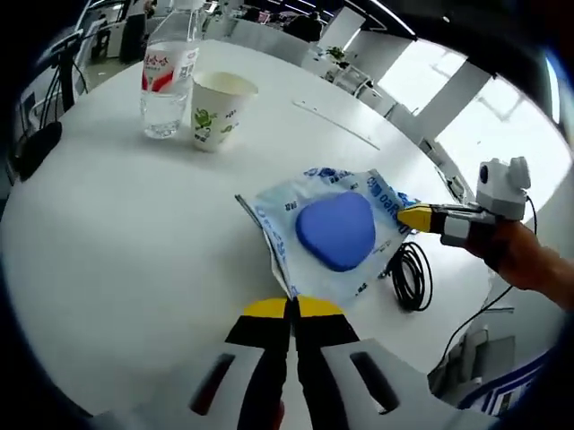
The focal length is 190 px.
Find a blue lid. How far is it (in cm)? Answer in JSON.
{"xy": [335, 226], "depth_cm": 17.5}
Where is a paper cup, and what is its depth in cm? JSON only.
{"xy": [221, 94], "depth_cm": 13.7}
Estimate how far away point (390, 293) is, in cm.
20.9
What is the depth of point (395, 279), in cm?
21.3
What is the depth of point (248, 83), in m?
0.172
